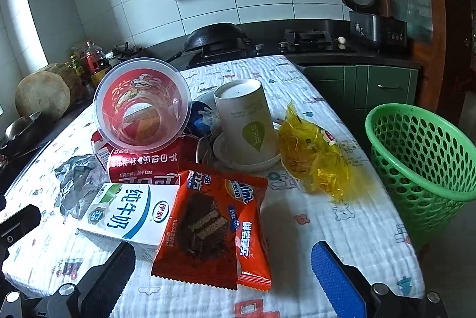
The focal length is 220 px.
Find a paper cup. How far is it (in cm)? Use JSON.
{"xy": [244, 113], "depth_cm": 21.0}
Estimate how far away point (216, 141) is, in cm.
27.5
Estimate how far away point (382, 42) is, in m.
0.647
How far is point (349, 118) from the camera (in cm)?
84.6
